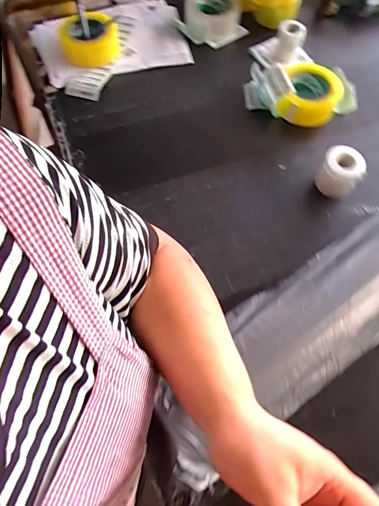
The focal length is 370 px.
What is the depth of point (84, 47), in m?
0.784
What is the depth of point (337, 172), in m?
0.621
